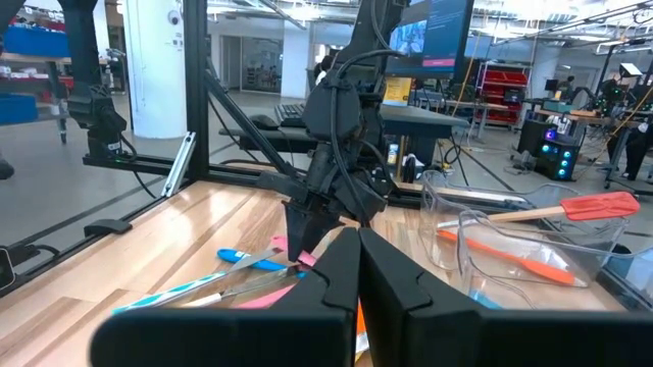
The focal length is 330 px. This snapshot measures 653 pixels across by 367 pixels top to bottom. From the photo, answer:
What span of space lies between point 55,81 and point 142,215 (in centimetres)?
377.5

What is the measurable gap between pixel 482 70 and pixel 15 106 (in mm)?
5510

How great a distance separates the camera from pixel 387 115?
1.034 metres

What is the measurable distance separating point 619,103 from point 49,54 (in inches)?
246.73

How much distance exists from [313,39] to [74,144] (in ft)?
11.159

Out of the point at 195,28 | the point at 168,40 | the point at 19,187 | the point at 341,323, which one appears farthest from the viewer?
the point at 168,40

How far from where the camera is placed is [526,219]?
522mm

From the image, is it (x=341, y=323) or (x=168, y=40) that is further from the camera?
(x=168, y=40)

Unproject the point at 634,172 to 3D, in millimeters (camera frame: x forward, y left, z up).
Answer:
(4028, -3745, 146)

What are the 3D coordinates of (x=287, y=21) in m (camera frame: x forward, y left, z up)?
(4.825, 0.578, 2.372)

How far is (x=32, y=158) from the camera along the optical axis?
10.242 ft

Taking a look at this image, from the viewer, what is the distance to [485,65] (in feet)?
15.974

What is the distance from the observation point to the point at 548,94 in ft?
15.994

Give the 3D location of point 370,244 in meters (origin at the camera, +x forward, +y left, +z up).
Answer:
(0.090, -0.012, -0.016)

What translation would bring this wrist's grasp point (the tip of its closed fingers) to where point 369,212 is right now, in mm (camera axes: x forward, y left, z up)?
(294, -41, -15)

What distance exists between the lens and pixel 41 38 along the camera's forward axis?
113.70 inches

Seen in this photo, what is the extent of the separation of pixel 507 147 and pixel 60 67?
18.621 feet

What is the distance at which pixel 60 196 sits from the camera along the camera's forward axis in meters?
2.407

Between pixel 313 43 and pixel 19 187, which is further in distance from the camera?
pixel 313 43

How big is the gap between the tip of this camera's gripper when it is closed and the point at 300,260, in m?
0.340

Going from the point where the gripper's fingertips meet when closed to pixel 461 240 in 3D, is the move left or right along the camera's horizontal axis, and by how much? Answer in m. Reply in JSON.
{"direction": "right", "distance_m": 0.141}

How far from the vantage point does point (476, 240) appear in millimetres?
517

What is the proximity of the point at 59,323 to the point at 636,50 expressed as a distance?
647.9 cm

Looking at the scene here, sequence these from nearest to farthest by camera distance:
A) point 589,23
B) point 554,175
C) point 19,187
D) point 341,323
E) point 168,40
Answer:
point 341,323 < point 19,187 < point 168,40 < point 554,175 < point 589,23

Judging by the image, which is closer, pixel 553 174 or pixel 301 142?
pixel 301 142

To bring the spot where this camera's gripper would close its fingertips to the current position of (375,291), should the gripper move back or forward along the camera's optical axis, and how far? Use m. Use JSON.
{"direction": "back", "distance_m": 0.030}

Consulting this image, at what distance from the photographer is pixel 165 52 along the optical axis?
3594 millimetres
